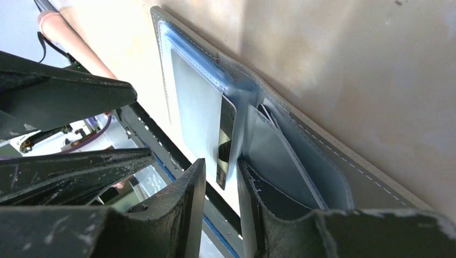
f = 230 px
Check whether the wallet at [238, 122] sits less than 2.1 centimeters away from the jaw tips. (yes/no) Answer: No.
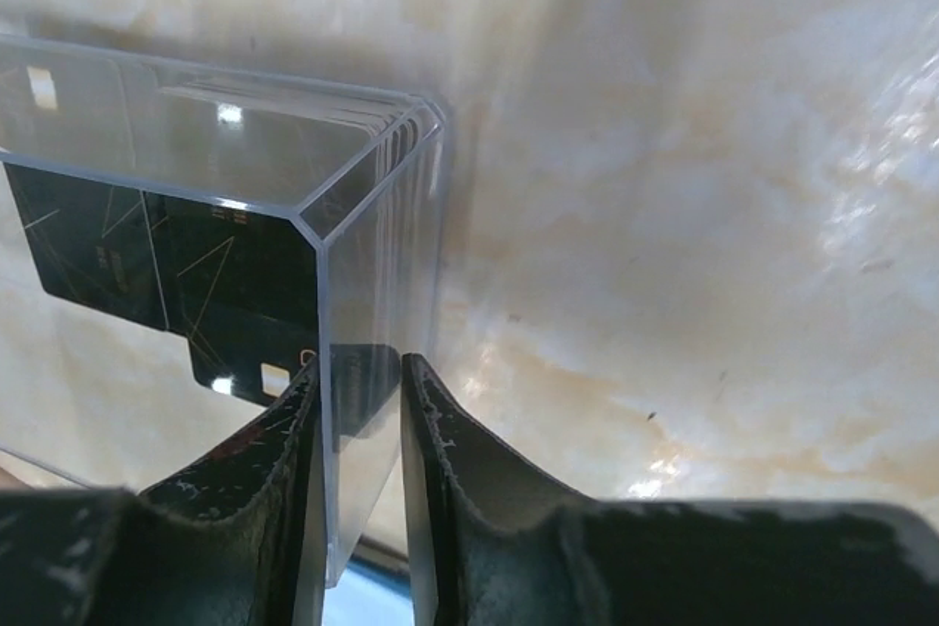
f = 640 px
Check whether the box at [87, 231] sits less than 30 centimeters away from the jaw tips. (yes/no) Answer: Yes.
